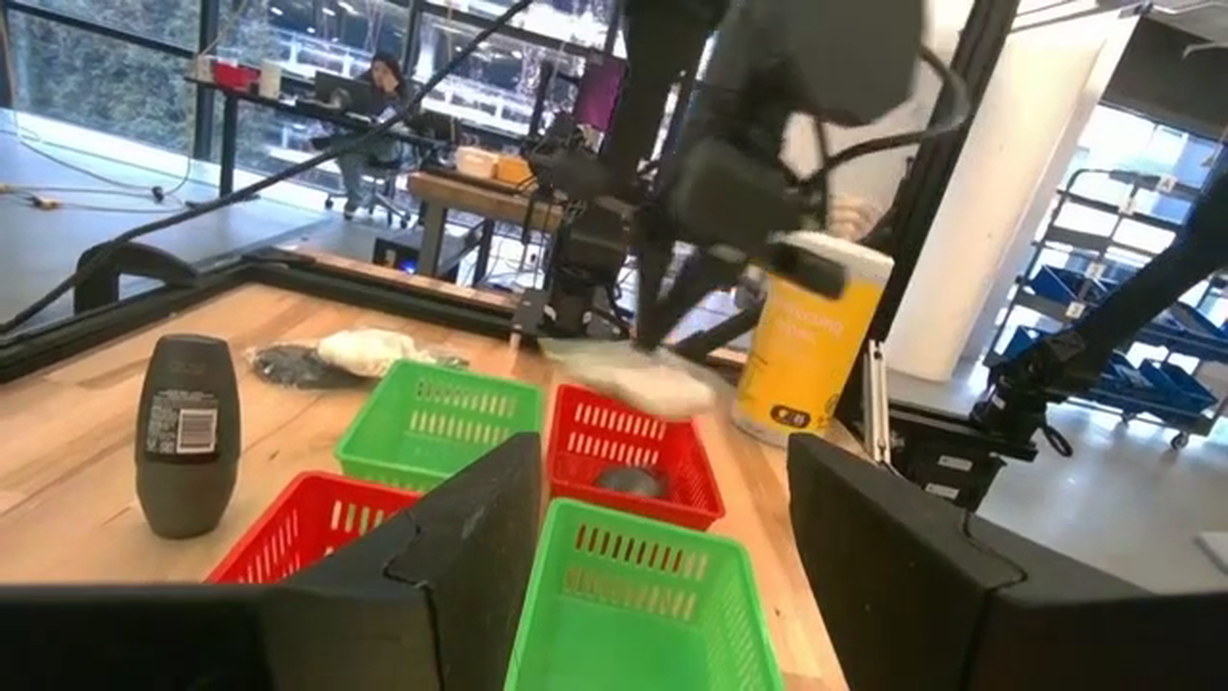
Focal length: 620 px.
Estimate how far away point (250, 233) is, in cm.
343.7
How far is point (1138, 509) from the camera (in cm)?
308.2
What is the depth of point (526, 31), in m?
3.62
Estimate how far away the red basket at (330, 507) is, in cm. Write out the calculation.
Real span ≈ 8.3 cm
Edges: (210, 576), (367, 484)
Apparent span = √((367 − 210)² + (576 − 484)²) = 182 px
Depth = focal length × real span / apparent span = 620 × 8.3 / 182 = 28.3 cm
